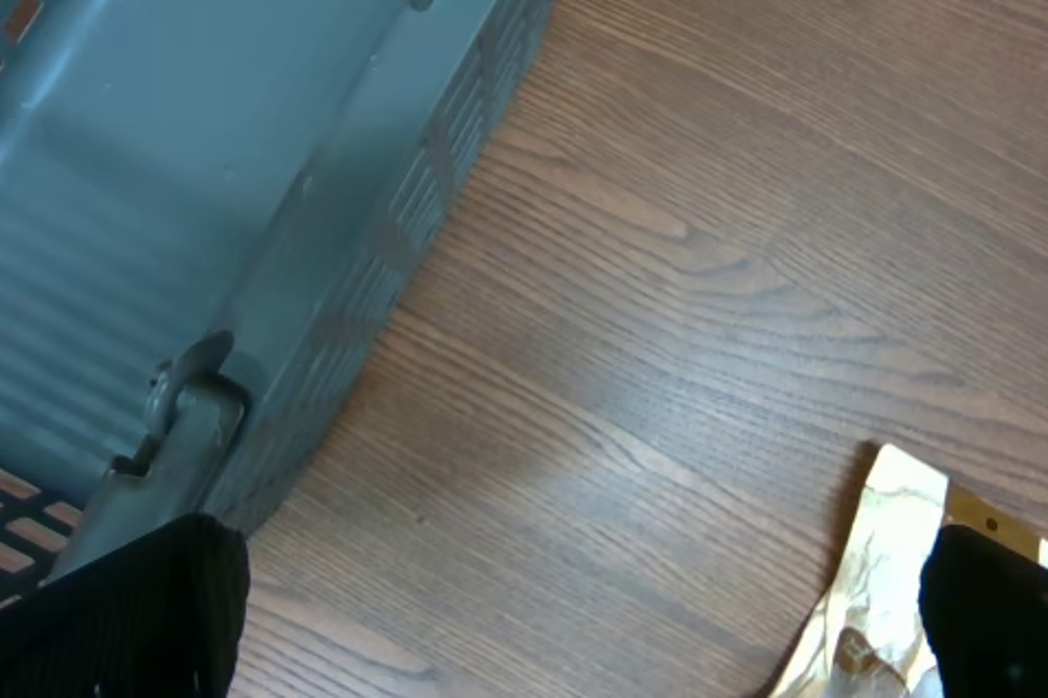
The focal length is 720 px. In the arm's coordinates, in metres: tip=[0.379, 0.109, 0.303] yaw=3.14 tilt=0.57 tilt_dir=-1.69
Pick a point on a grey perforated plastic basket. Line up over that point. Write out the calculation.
Grey perforated plastic basket: pixel (192, 86)
Going straight down, the gripper lands at: (531, 422)
Error right in the image: about -0.191 m
Error up in the image: about 0.184 m
Image right, in the arm's axes = (cos(yaw), sin(yaw)) = (cos(3.14), sin(3.14)) = (-1.000, 0.002)
Image up, in the arm's axes = (-sin(yaw), cos(yaw)) = (-0.002, -1.000)
Move = error right * image right + error up * image up = -0.191 * (-1.000, 0.002) + 0.184 * (-0.002, -1.000) = (0.191, -0.184) m
New position = tip + move = (0.379, 0.109) + (0.191, -0.184) = (0.570, -0.075) m
Length of the move = sqrt(0.191^2 + (-0.184)^2) = 0.265 m
Already lined up (within 0.02 m)? 0.265 >= 0.02, so no
